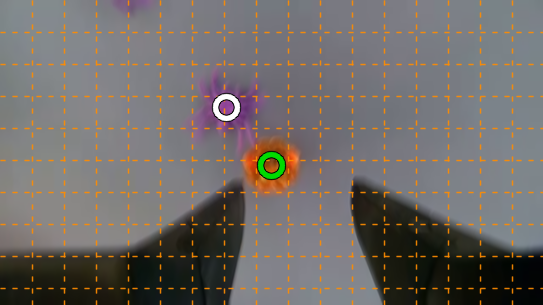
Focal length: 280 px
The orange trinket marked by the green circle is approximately 23 millimeters in width.
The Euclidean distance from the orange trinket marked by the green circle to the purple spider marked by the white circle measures 31 millimeters.
